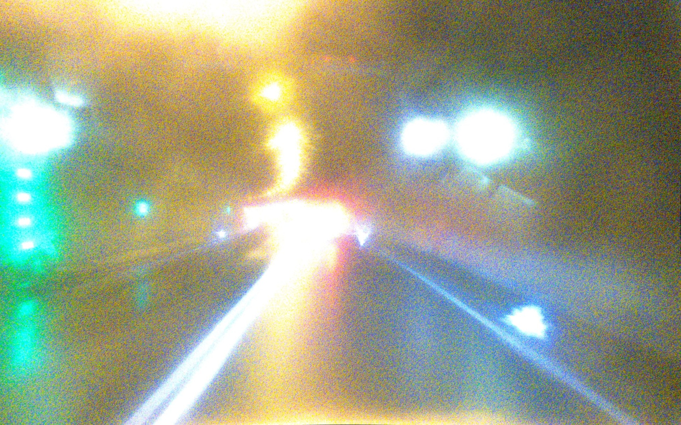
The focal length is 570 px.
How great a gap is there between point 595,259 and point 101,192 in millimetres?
13764

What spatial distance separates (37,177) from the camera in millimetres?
12948

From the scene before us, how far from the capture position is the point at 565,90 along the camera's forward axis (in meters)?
9.13

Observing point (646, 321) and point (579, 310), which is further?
point (579, 310)

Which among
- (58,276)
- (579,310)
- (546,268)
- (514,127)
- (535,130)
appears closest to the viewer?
(579,310)

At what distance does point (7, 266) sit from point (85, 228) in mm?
4272

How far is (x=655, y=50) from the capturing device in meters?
6.88

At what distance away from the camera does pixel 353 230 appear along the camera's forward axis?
96.1 feet

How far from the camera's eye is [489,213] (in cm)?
1379

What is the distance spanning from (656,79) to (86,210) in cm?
1418

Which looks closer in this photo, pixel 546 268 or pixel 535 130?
pixel 546 268

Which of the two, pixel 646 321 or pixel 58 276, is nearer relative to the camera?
pixel 646 321

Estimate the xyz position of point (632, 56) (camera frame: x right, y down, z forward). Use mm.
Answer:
(3649, -1860, 7295)

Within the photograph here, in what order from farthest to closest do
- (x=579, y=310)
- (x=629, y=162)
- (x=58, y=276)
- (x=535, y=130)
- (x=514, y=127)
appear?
(x=58, y=276)
(x=514, y=127)
(x=535, y=130)
(x=579, y=310)
(x=629, y=162)

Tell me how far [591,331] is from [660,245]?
126 centimetres

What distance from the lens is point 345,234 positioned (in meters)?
29.3

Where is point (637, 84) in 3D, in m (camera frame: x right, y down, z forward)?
(3.68, -1.50, 7.22)

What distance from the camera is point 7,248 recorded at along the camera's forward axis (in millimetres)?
11452

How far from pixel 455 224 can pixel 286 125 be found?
9323 mm

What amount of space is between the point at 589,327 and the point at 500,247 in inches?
225

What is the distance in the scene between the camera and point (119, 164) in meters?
18.1

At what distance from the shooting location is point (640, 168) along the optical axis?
24.1 ft

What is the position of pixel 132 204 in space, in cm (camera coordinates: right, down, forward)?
(-713, -15, 1908)
